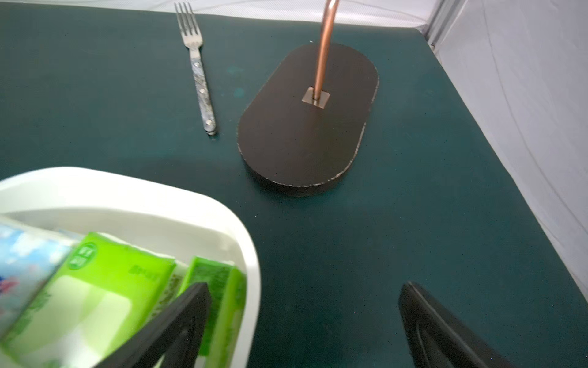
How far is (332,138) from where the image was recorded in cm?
21.8

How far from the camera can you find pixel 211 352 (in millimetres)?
94

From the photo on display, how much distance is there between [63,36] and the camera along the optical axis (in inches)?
11.49

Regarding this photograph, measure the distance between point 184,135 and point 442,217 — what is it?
0.280 meters

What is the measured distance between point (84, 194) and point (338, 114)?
0.225 meters

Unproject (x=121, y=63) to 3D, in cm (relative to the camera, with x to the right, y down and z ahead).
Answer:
(-23.5, -14.6, 27.4)

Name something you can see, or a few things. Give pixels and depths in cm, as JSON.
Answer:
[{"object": "green packets", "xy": [105, 287], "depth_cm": 9.9}, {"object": "stand", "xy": [304, 127], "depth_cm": 22.2}]

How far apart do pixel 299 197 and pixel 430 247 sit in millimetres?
128

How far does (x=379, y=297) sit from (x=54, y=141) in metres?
0.338

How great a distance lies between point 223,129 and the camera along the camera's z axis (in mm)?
234

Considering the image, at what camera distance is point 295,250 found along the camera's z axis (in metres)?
0.177

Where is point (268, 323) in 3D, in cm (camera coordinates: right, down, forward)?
(-2.1, 9.7, 15.0)

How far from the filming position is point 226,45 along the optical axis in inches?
12.29

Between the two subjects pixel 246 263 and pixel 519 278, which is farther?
pixel 519 278

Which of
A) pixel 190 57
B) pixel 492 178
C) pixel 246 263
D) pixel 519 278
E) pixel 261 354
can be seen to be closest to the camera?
pixel 246 263

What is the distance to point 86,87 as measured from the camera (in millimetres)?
248

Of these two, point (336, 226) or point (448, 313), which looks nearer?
point (448, 313)

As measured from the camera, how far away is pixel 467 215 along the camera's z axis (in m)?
0.209
